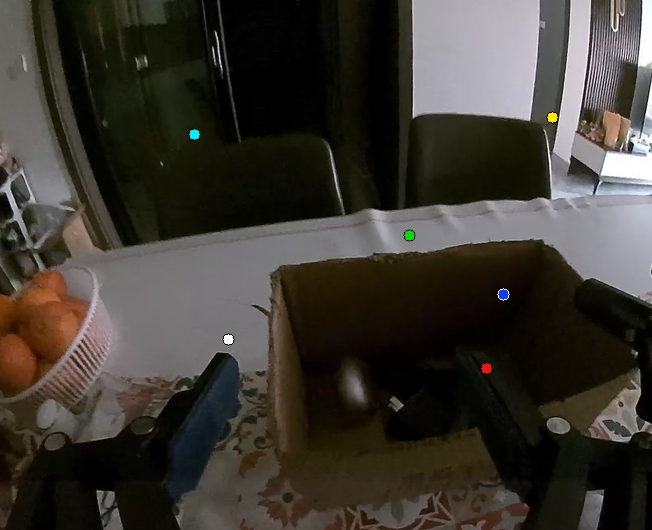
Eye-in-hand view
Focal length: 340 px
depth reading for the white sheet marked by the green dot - 20.6 inches
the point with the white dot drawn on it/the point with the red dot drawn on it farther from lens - the point with the white dot drawn on it
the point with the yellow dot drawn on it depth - 90.6 inches
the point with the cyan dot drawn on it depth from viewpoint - 52.9 inches
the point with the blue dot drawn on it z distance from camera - 10.8 inches
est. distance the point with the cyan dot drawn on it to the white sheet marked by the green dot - 47.4 inches
